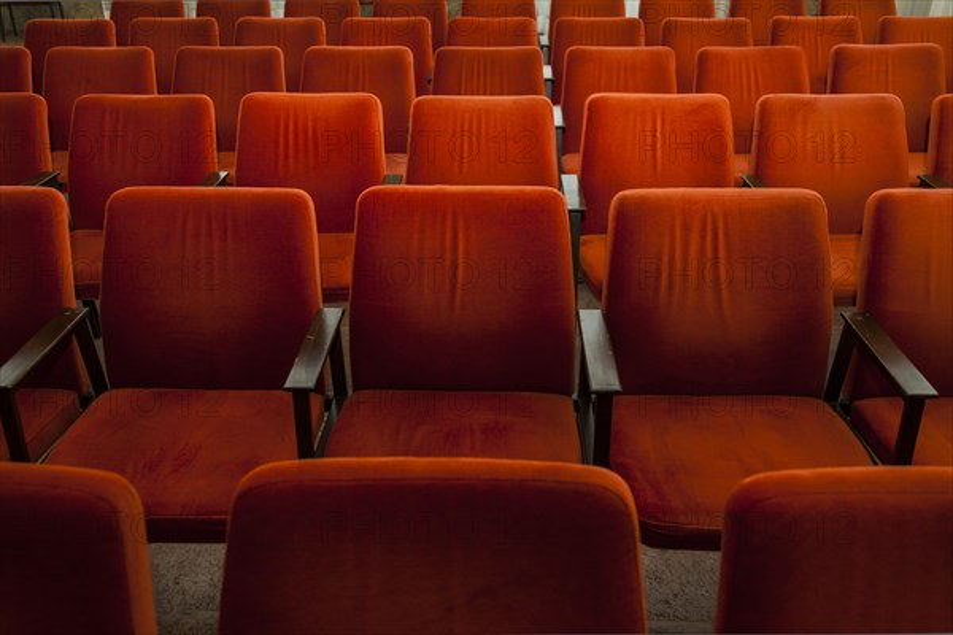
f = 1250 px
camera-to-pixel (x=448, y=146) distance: 311 cm.
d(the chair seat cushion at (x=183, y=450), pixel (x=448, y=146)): 114 cm.
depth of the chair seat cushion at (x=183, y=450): 233 cm.
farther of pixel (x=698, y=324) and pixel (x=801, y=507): Pixel (x=698, y=324).
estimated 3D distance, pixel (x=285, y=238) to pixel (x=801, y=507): 123 cm.
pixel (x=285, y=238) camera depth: 243 cm.
